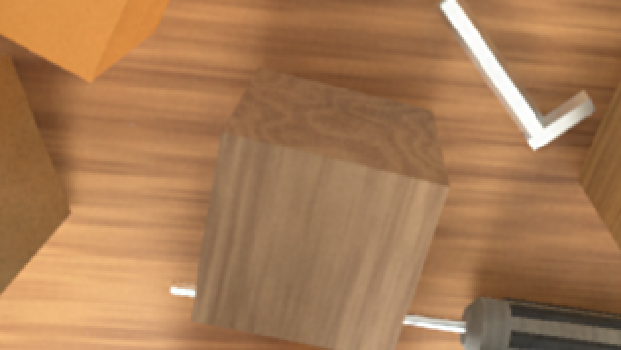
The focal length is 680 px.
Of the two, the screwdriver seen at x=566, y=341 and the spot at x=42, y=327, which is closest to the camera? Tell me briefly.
That's the screwdriver seen at x=566, y=341.
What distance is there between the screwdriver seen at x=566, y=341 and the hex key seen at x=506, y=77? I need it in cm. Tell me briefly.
Somewhere around 6.7 cm.
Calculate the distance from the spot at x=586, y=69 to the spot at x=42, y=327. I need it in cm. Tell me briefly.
Approximately 15.3 cm.
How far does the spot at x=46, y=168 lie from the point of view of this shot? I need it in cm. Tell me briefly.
It's roughly 16.6 cm from the lens.
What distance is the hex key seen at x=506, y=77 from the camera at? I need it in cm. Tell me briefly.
I'd estimate 14.5 cm.
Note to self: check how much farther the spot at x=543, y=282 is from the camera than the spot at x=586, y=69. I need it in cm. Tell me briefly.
Looks like 2.4 cm.
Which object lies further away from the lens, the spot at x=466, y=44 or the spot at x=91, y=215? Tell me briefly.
The spot at x=91, y=215 is the farther one.
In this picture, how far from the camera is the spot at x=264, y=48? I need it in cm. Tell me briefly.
15.3 cm or so.
